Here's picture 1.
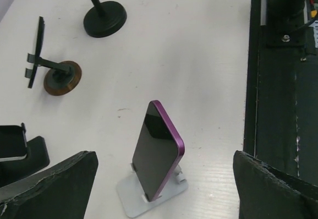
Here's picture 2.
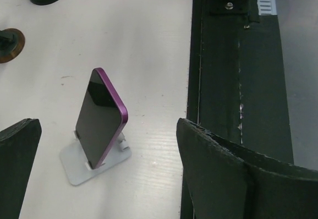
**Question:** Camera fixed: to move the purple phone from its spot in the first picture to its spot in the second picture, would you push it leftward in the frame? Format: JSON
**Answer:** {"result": "yes"}

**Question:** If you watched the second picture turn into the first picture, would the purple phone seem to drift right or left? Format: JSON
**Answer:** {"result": "right"}

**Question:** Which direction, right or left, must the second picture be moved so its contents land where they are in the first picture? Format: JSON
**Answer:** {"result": "right"}

